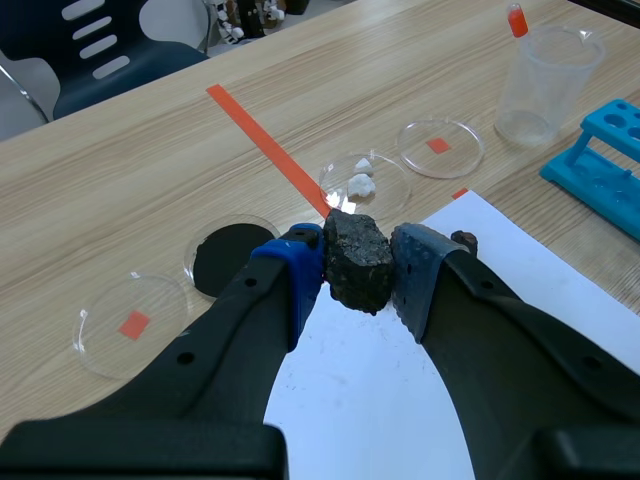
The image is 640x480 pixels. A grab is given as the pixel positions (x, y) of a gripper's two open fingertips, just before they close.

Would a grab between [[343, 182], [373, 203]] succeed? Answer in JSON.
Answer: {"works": true}

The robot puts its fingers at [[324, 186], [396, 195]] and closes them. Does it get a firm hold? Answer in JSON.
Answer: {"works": true}

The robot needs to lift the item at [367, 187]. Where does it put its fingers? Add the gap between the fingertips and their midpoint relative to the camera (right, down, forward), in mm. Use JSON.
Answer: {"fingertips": [[335, 189], [385, 191]], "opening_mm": 49, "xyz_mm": [36, -56, 391]}

